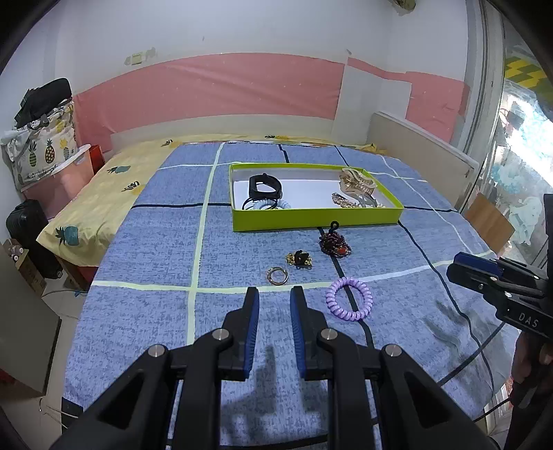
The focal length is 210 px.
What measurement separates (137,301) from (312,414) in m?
0.193

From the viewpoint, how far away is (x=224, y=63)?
101.5 cm

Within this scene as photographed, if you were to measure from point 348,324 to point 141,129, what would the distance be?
1.722 metres

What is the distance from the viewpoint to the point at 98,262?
67.6 centimetres

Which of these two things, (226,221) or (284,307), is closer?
(284,307)

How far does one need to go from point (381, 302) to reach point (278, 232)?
0.513 ft

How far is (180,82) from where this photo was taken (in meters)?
1.051

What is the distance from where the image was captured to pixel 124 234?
248 mm

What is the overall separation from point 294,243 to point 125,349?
0.226 m

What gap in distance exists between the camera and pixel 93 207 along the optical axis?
27.17 inches

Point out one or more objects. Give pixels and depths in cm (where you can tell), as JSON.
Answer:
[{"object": "pale coil tie", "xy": [272, 204]}, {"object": "green box", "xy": [311, 218], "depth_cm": 28.0}]

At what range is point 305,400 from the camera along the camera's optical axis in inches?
5.07

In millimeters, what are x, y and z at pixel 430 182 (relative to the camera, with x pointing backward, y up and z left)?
(-899, 300, -857)

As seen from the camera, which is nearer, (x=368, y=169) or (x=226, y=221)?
(x=226, y=221)

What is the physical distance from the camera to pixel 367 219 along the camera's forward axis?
0.997 feet

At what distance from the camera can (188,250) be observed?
242 millimetres

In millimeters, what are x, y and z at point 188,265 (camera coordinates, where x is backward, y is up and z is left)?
(-225, -31, 96)

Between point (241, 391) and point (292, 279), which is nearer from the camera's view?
point (241, 391)
